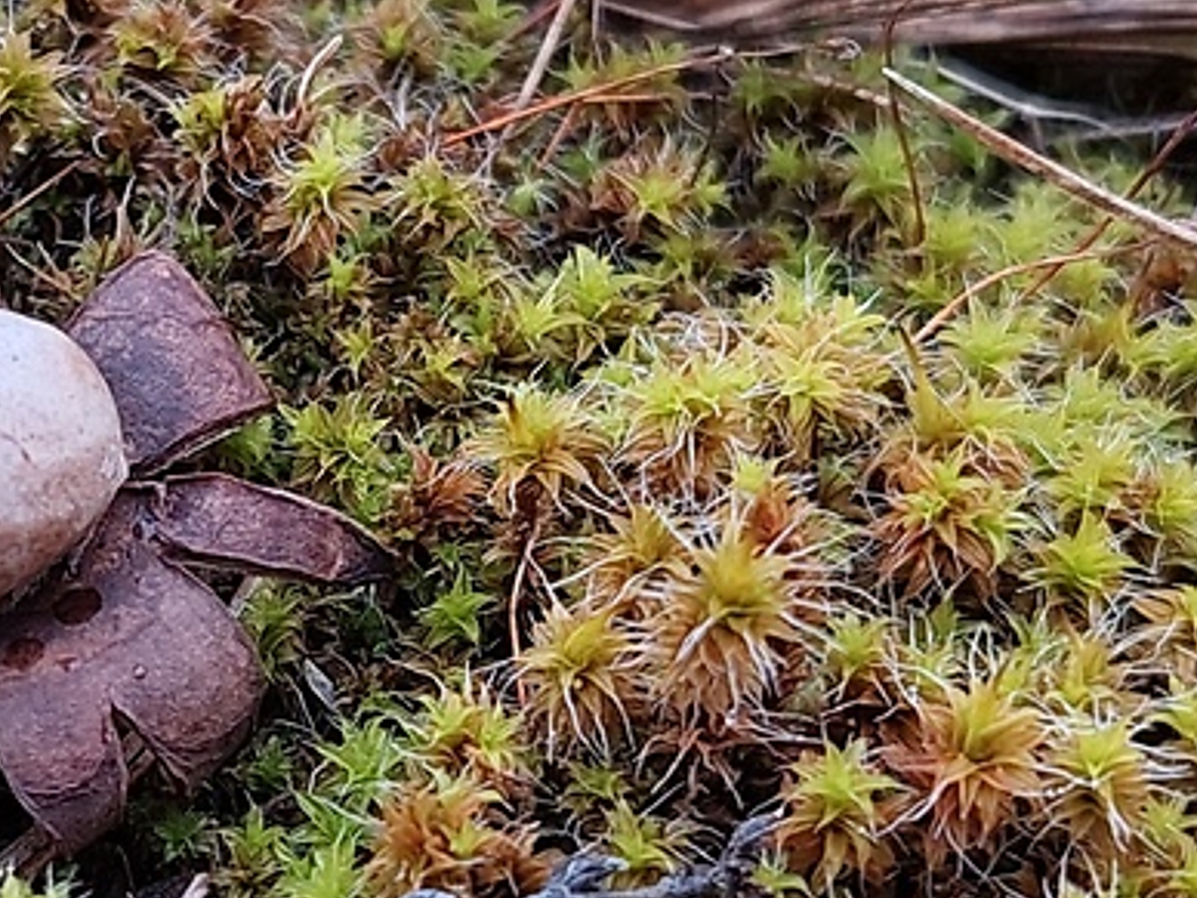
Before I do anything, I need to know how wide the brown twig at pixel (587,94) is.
roughly 0.1 cm
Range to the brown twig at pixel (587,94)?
roughly 22.4 cm
